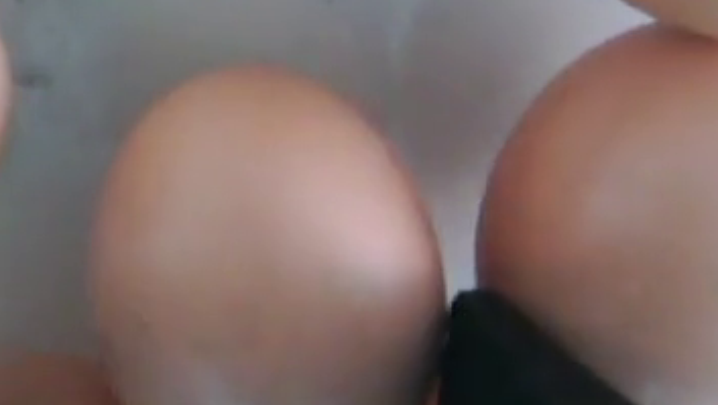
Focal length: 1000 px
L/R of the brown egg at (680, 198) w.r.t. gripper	Right.
